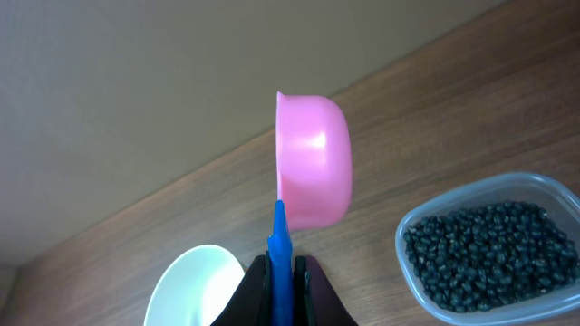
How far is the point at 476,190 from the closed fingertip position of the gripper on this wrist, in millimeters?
281

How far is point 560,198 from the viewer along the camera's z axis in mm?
263

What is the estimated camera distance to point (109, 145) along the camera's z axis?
0.556 meters

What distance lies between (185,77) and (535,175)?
1.540ft

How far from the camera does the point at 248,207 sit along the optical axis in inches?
20.72

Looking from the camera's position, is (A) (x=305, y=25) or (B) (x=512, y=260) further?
(A) (x=305, y=25)

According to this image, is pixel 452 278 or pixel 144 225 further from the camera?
pixel 144 225

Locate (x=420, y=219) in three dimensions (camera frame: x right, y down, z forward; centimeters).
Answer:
(14.4, 6.1, 31.5)

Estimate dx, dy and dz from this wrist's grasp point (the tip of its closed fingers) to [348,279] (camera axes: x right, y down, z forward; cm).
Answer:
(8.1, 11.9, 29.0)

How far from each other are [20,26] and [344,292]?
0.540 meters

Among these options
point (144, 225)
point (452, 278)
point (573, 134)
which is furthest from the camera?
point (144, 225)

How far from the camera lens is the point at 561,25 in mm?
405

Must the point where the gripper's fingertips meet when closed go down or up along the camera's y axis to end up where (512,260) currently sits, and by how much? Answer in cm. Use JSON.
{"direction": "down", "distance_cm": 5.9}

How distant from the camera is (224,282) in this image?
42.5 centimetres

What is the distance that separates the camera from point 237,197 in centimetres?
55.1

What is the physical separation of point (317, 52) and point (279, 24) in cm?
8.1

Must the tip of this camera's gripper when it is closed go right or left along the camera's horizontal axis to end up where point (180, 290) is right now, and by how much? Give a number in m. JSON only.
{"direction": "left", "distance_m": 0.152}

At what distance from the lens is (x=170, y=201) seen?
64.4cm

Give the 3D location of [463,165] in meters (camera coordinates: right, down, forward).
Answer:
(0.231, 0.004, 0.381)

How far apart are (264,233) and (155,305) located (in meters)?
0.184

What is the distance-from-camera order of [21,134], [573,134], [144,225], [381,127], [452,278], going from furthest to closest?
[144,225] → [21,134] → [381,127] → [573,134] → [452,278]

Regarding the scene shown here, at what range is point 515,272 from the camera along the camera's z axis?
10.80 inches

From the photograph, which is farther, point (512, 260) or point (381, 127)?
point (381, 127)

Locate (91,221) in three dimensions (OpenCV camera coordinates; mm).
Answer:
(-494, 149, 738)

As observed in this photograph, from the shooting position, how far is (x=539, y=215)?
29.1 cm

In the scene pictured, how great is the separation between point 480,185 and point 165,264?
53.5 cm

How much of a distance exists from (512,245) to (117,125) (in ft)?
1.955
